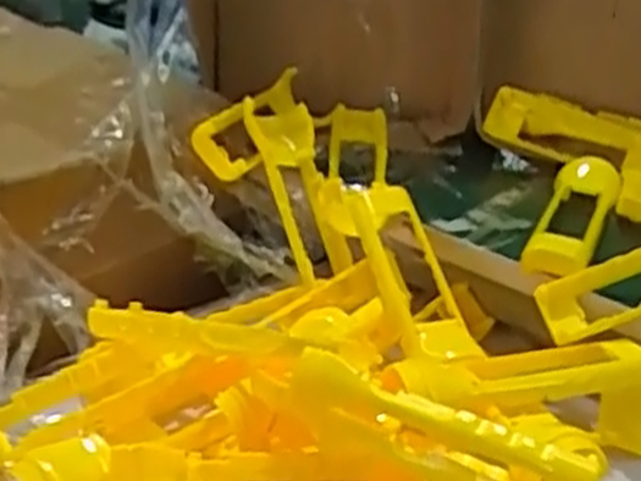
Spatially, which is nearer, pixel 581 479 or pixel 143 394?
pixel 581 479

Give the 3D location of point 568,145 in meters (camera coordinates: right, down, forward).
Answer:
(0.204, -0.079, 0.792)

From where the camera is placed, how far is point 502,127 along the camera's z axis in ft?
2.709

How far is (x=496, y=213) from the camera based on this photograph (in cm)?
71.4

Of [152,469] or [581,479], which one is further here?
[152,469]

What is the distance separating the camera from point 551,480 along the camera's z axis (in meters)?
0.474

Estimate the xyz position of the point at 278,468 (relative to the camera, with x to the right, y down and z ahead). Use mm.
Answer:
(-23, 123, 521)

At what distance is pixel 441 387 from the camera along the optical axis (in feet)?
1.727

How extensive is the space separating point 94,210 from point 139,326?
0.367ft

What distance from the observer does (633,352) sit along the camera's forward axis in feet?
1.838

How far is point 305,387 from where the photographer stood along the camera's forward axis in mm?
500

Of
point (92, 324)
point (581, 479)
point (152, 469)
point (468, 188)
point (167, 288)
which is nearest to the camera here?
point (581, 479)

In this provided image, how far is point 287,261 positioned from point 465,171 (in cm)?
18.5

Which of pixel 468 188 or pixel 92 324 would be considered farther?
pixel 468 188

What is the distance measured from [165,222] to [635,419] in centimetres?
33.9

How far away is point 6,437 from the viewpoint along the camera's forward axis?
21.45 inches

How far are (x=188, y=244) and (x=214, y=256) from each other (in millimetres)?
19

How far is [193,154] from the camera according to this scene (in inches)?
27.95

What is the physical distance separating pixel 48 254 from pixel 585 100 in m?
0.505

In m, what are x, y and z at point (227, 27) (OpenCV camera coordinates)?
(-0.079, -0.186, 0.895)

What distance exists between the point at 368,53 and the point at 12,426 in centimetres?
49.0

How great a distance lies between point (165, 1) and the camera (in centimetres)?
77.7

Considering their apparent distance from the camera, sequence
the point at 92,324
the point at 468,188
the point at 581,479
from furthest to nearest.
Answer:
1. the point at 468,188
2. the point at 92,324
3. the point at 581,479
